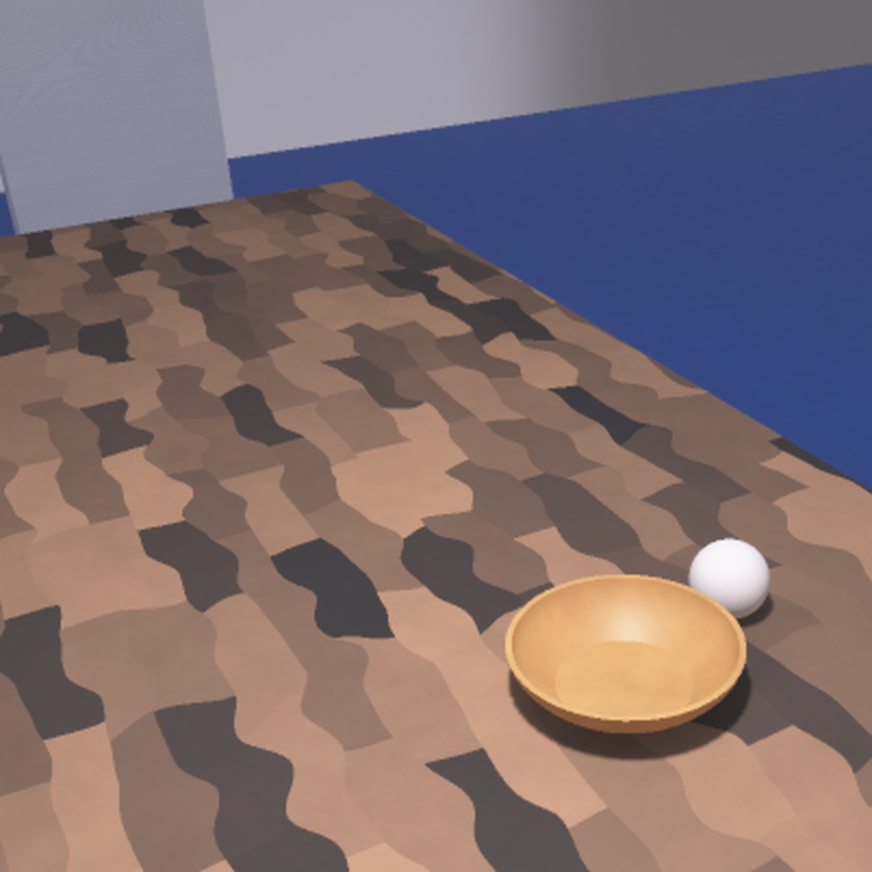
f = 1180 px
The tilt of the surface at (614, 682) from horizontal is 0°.
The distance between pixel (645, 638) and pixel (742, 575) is 8.0 cm.
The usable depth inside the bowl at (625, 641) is 3.3 cm.
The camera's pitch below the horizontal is 27°.
